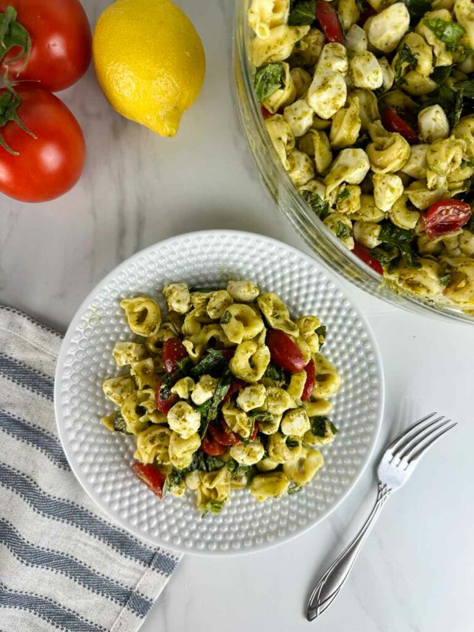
**Is the plate rim at x=61, y=418 small enough across to fit a 15 inches opening?**
Yes.

**How wide must the gripper open to fit around the pasta salad serving on plate at x=223, y=392? No need to be exact. Tell me briefly.**
Looks like 7 inches.

**Could a parallel gripper set to 7 inches close around the textured white plate at x=117, y=450?**
No.

**Estimate the actual length of the silver fork at x=388, y=482. No need to be exact. Tell me briefly.**
Roughly 7 inches.

**narrower than 1.8 inches, the cherry tomato at x=284, y=350?**
Yes.

